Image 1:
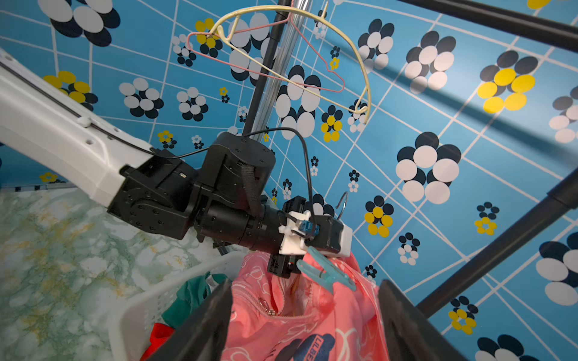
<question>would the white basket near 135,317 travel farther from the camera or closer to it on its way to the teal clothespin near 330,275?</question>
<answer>Closer.</answer>
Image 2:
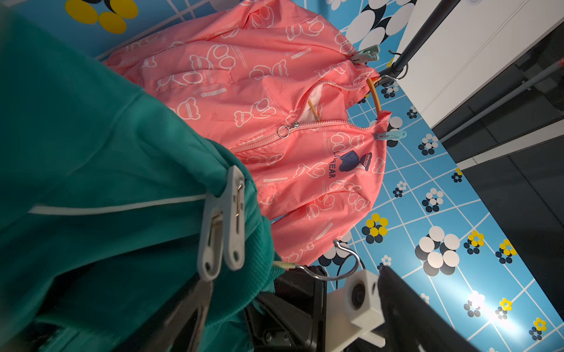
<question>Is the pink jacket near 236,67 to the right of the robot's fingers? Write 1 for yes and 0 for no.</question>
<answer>0</answer>
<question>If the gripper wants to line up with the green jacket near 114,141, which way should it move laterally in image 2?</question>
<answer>Left.</answer>
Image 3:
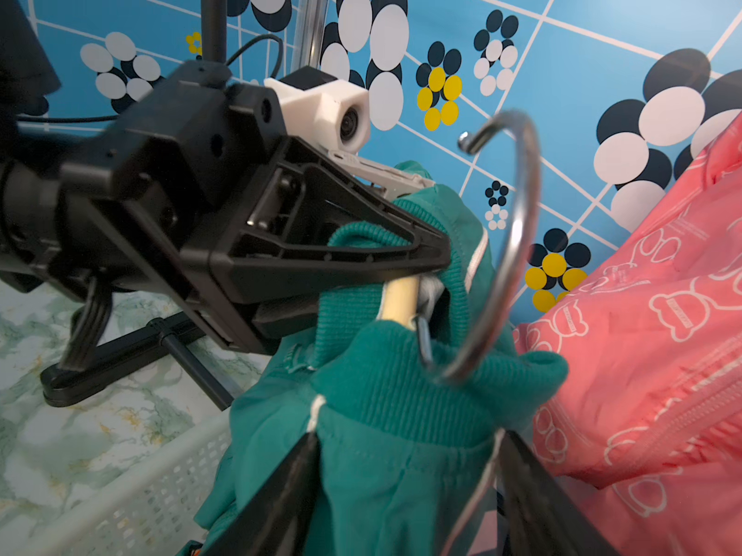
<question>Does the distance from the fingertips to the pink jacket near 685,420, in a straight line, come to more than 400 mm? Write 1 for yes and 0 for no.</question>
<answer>0</answer>
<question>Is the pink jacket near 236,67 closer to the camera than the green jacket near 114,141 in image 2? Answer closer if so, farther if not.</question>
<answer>Farther.</answer>
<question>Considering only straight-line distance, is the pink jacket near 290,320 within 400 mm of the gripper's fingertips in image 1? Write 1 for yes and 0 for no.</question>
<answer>1</answer>
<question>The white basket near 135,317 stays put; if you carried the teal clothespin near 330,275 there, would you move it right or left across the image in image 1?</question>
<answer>Left.</answer>
